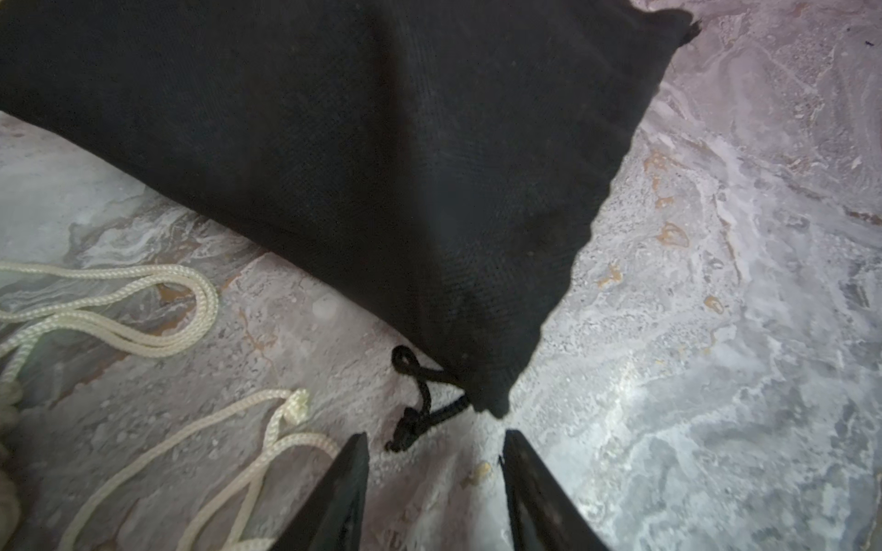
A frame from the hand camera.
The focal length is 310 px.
To aim the arm at the black drawstring pouch at [405, 140], jog it 0.008m left and 0.080m up.
The black drawstring pouch at [405, 140] lies ahead of the gripper tips, along the gripper axis, by 0.018m.
